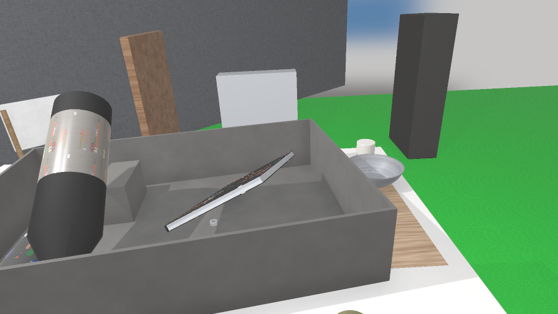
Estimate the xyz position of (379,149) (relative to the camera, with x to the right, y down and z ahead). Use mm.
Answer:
(271, -19, 893)

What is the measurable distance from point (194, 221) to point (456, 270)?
442 millimetres

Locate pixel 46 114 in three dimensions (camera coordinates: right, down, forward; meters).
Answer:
(-1.442, -0.261, 2.057)

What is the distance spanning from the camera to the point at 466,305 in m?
0.426

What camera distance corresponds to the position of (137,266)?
38.3 centimetres

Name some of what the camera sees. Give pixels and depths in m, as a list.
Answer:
- bowl (379,168): 0.761 m
- book (231,192): 0.458 m
- bottle (72,178): 0.458 m
- block (124,192): 0.605 m

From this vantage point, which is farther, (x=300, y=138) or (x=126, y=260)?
(x=300, y=138)

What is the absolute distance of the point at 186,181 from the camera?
2.536 ft

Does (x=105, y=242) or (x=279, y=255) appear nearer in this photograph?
(x=279, y=255)

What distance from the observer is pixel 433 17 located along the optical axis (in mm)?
2464

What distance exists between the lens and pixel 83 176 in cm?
46.8

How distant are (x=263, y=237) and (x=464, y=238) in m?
1.917

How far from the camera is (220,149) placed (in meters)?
0.765

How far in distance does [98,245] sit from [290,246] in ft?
1.191

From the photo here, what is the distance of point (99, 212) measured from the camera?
46.8cm

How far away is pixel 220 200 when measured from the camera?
46.3 centimetres

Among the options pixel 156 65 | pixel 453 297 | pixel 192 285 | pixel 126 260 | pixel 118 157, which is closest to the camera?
pixel 126 260

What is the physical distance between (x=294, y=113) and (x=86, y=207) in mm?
2383
